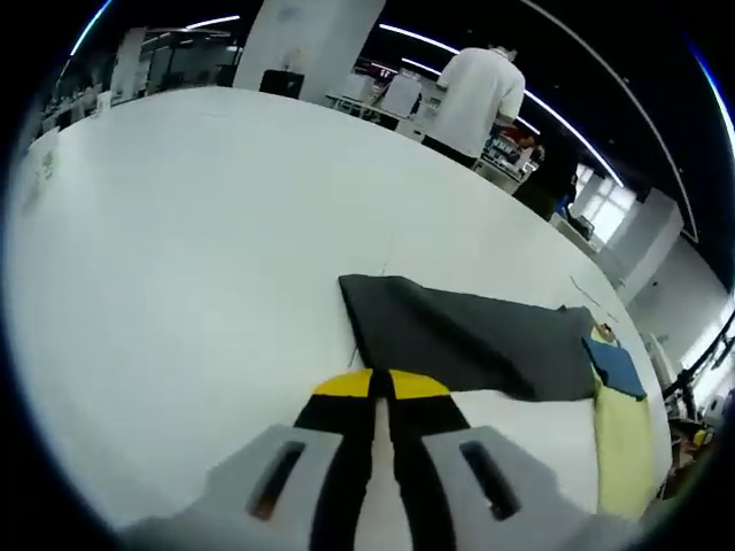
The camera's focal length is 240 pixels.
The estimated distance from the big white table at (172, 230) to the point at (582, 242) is 335.0 centimetres.
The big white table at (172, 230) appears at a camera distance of 13.1 centimetres.
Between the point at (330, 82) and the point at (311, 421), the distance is 268.6 centimetres.
